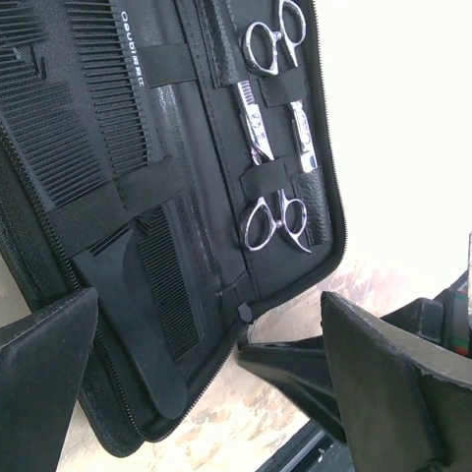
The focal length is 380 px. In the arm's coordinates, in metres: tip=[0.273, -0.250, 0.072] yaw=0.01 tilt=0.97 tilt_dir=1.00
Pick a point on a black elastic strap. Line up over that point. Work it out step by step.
Black elastic strap: at (166, 63)
Going straight down, the gripper lands at: (152, 284)
Gap right in the picture ≈ 0.010 m
Gap up in the picture ≈ 0.105 m
Picture right, in the arm's axes = (cos(yaw), sin(yaw)) = (cos(0.01), sin(0.01)) = (1.000, 0.010)
Picture up, in the arm's axes = (-sin(yaw), cos(yaw)) = (-0.010, 1.000)
Move = gap right × picture right + gap up × picture up = 0.010 × (1.000, 0.010) + 0.105 × (-0.010, 1.000) = (0.009, 0.105) m
Goal = tip + move = (0.273, -0.250) + (0.009, 0.105) = (0.282, -0.145) m
Distance to move = √(0.009² + 0.105²) = 0.105 m
Lined up before moving (within 0.02 m)? 0.105 ≥ 0.02, so no
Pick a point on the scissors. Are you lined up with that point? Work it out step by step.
Scissors: at (260, 145)
Going straight down, the gripper lands at: (152, 284)
Gap right in the picture ≈ 0.072 m
Gap up in the picture ≈ 0.072 m
Picture right, in the arm's axes = (cos(yaw), sin(yaw)) = (cos(0.01), sin(0.01)) = (1.000, 0.010)
Picture up, in the arm's axes = (-sin(yaw), cos(yaw)) = (-0.010, 1.000)
Move = gap right × picture right + gap up × picture up = 0.072 × (1.000, 0.010) + 0.072 × (-0.010, 1.000) = (0.071, 0.073) m
Goal = tip + move = (0.273, -0.250) + (0.071, 0.073) = (0.344, -0.177) m
Distance to move = √(0.071² + 0.073²) = 0.102 m
Lined up (within 0.02 m)? 0.102 ≥ 0.02, so no
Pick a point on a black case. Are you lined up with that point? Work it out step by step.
Black case: at (86, 120)
Going straight down, the gripper lands at: (152, 284)
Gap right in the picture ≈ -0.032 m
Gap up in the picture ≈ 0.070 m
Picture right, in the arm's axes = (cos(yaw), sin(yaw)) = (cos(0.01), sin(0.01)) = (1.000, 0.010)
Picture up, in the arm's axes = (-sin(yaw), cos(yaw)) = (-0.010, 1.000)
Move = gap right × picture right + gap up × picture up = -0.032 × (1.000, 0.010) + 0.070 × (-0.010, 1.000) = (-0.033, 0.070) m
Goal = tip + move = (0.273, -0.250) + (-0.033, 0.070) = (0.240, -0.180) m
Distance to move = √((-0.033)² + 0.070²) = 0.077 m
Lined up (within 0.02 m)? 0.077 ≥ 0.02, so no
